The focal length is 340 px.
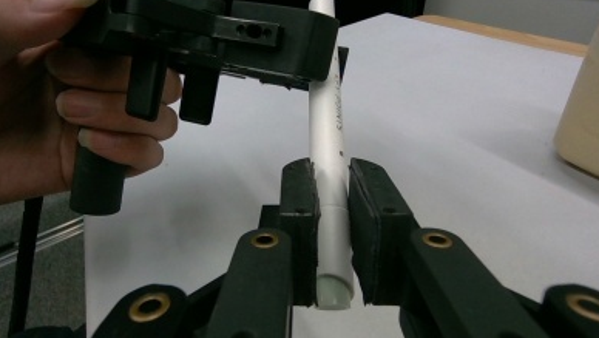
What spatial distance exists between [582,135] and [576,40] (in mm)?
1271

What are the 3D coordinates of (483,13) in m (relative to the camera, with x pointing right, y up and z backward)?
(0.762, 0.644, -1.365)

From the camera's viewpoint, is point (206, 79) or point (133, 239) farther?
point (133, 239)

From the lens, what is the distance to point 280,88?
39.6cm

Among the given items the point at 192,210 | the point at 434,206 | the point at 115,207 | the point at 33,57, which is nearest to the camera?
the point at 33,57

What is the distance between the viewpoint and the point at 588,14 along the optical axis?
1.073m

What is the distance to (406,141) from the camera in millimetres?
280

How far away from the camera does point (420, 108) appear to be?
12.51 inches

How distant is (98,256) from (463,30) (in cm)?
56.0

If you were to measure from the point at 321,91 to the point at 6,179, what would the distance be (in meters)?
0.170

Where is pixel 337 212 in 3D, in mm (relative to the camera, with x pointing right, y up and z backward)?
(10, -11, -87)

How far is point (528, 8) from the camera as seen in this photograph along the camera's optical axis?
3.981ft

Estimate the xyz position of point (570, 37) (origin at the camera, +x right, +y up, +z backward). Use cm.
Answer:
(93.5, 45.3, -114.0)

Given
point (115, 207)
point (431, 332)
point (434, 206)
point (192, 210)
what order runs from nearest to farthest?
point (431, 332), point (115, 207), point (434, 206), point (192, 210)

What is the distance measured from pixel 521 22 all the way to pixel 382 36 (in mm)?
1106

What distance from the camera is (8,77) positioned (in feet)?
0.508

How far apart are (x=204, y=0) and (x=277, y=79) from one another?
1.66 inches

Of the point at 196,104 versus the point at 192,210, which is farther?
the point at 192,210

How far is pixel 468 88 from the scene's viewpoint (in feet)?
1.107

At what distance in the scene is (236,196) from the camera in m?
0.252

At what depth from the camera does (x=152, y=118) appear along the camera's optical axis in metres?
0.135

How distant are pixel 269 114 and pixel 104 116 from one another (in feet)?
0.656

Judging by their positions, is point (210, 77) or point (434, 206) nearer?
point (210, 77)
